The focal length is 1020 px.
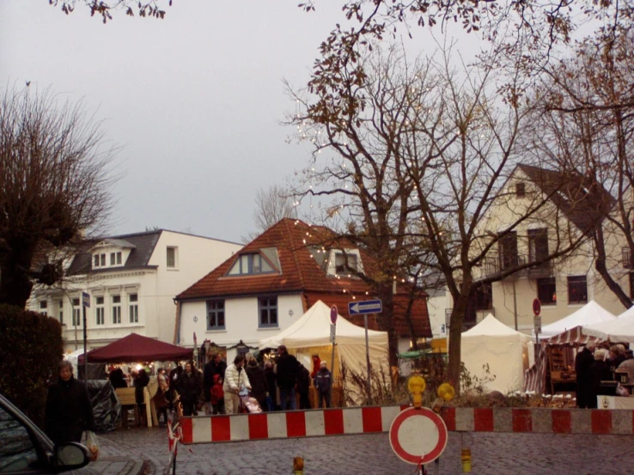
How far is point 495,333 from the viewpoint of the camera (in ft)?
115

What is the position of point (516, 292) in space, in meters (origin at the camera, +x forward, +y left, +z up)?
(59.72, -11.71, -3.22)

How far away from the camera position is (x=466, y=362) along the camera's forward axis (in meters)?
34.8

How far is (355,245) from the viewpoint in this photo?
100 feet

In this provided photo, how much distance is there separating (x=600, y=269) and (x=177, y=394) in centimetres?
1556

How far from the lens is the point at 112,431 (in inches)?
1074

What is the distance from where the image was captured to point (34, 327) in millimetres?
17578

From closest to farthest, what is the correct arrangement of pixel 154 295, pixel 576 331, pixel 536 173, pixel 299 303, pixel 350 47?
pixel 350 47, pixel 536 173, pixel 576 331, pixel 299 303, pixel 154 295

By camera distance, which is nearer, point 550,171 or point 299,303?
point 550,171

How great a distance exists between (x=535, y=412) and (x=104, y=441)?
44.3 feet

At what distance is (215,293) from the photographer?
56938mm

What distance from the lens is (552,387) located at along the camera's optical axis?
29.1 metres

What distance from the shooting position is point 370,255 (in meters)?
32.3

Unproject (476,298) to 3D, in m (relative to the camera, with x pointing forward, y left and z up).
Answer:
(63.09, -9.87, -3.78)

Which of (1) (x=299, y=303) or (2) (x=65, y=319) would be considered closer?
(1) (x=299, y=303)

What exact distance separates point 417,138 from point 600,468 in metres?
13.9

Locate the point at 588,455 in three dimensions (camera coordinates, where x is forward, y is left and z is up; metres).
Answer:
(14.57, -3.89, -3.12)

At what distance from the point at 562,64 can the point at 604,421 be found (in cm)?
550

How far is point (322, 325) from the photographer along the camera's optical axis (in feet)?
105

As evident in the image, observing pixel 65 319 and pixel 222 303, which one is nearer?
pixel 222 303

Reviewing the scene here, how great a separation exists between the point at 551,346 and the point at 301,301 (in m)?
22.8

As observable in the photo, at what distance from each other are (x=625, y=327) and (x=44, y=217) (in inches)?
590

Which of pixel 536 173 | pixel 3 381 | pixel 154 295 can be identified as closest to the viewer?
pixel 3 381
